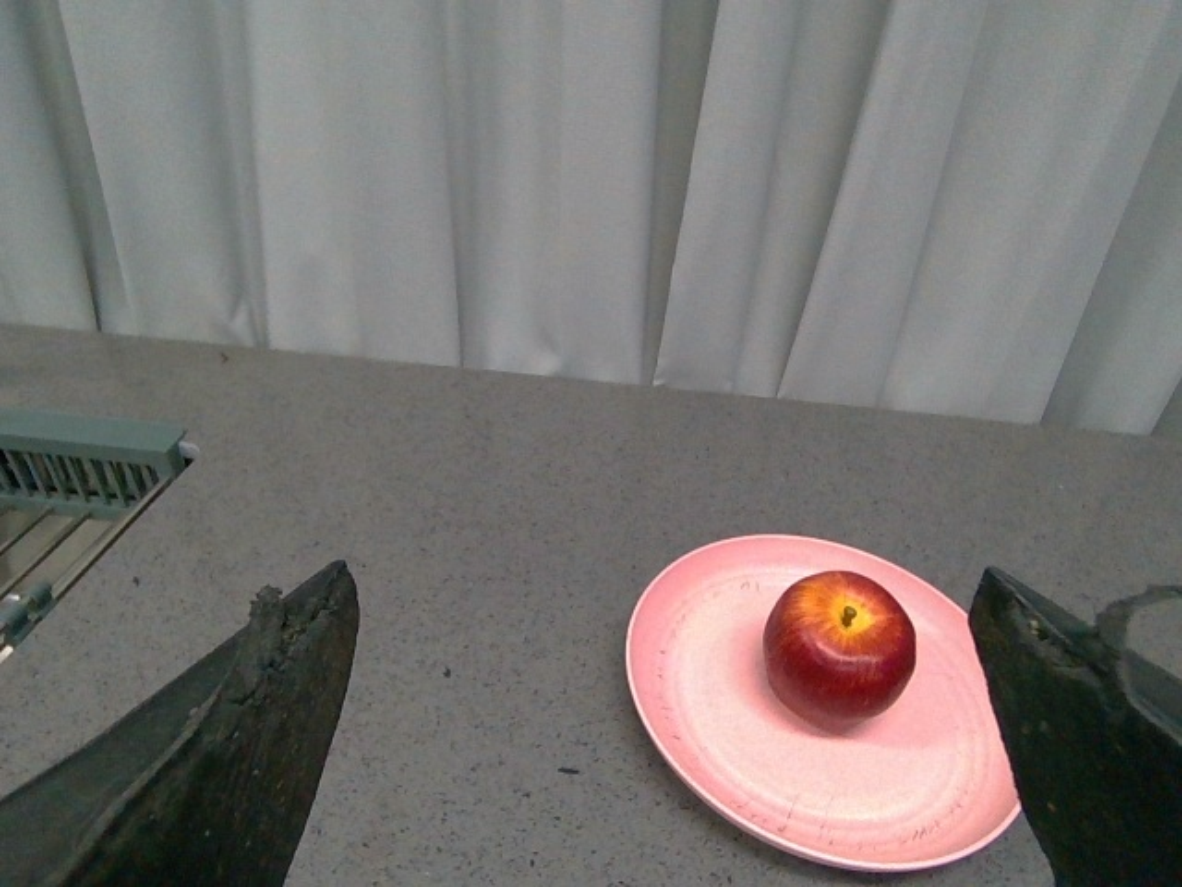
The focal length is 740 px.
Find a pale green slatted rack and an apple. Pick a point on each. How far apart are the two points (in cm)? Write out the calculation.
Pale green slatted rack: at (80, 475), depth ≈ 63.5 cm
Apple: at (839, 636), depth ≈ 38.4 cm
Offset in the image plane ≈ 57.8 cm
Depth offset = 63.5 − 38.4 = 25.1 cm
Total distance = √(offset in the image plane² + depth offset²) = √(57.8² + 25.1²) = 63.0 cm
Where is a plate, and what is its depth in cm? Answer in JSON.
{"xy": [905, 793], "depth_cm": 38.2}
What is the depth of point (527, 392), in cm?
73.6
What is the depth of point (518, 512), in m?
0.57
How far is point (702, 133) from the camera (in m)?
0.61
